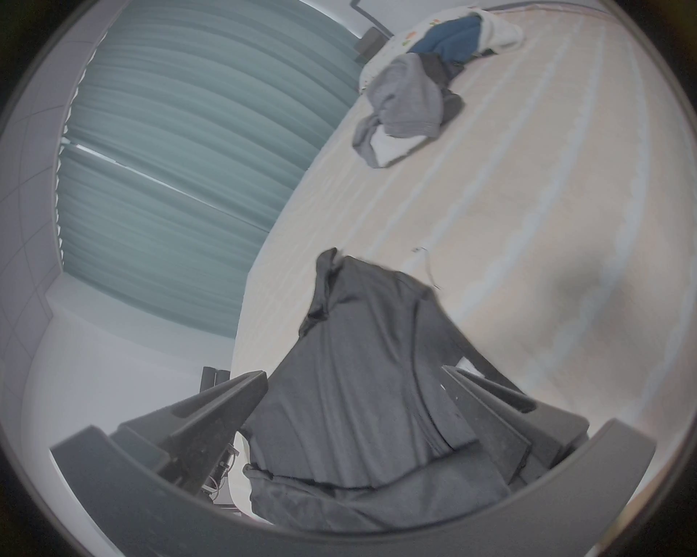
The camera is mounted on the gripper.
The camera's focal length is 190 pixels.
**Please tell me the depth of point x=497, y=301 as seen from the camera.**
About 128 millimetres from the camera.

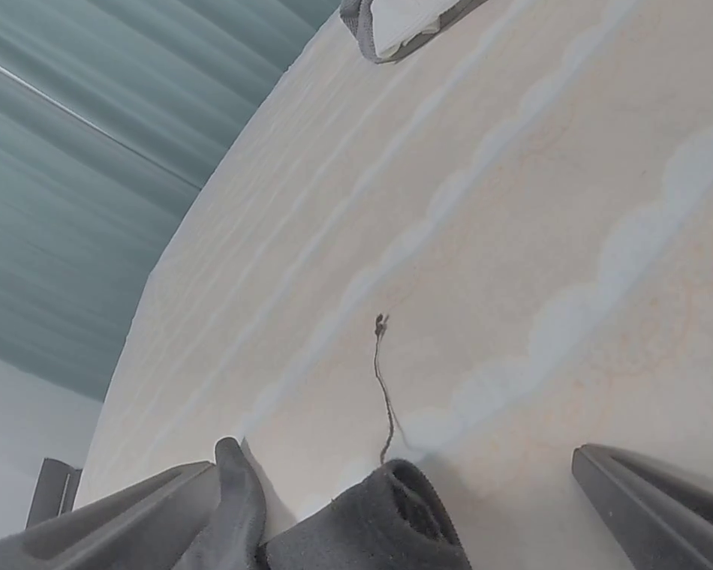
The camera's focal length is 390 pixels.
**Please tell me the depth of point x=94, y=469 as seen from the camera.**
About 657 millimetres from the camera.

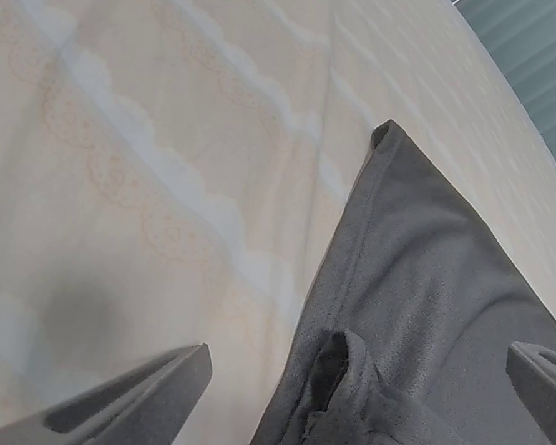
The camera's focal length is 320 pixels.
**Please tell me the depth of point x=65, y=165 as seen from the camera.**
About 107 millimetres from the camera.

